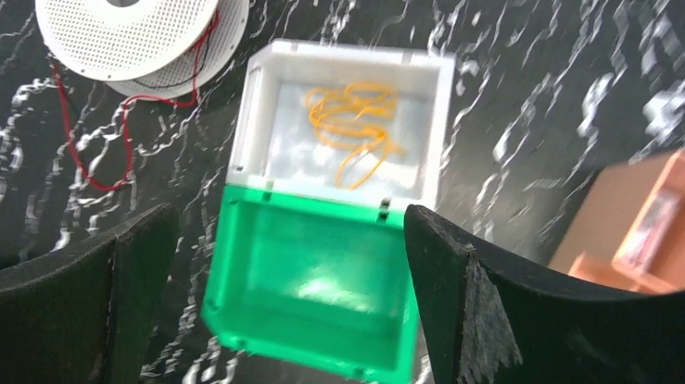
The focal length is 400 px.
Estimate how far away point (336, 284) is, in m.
0.368
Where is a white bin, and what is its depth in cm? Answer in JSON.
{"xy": [284, 162], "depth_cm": 39.2}
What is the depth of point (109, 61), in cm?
36.7
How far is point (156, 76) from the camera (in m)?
0.428
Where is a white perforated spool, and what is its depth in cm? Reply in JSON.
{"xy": [114, 42], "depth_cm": 36.9}
